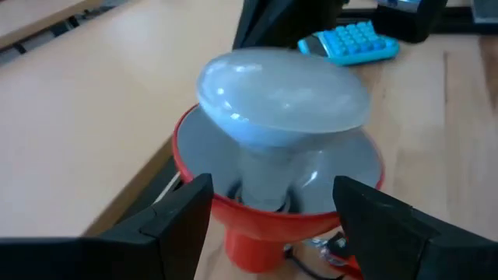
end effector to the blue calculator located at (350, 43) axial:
34.6 cm.
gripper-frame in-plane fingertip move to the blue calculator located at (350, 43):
Right 15.2 cm, up 6.7 cm.
